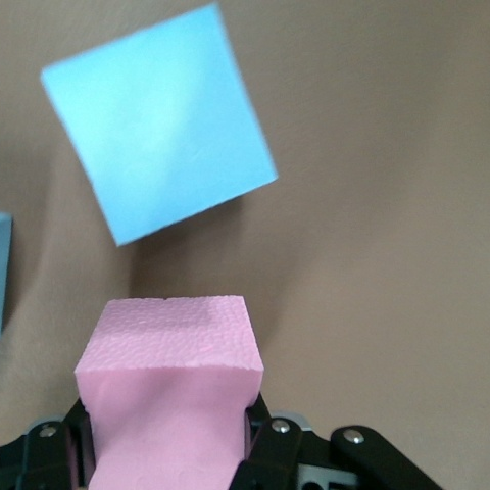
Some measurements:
Along the viewing direction, how far away is the light blue block seen at (x=152, y=106)? Use inches. Write numbers in words.
Answer: five inches
The light blue block seen at (x=152, y=106): how wide? Use inches. Write numbers in words.
Answer: two inches
distance from camera to the pink block seen at (x=168, y=372)? Use inches. Write numbers in words.
Answer: five inches
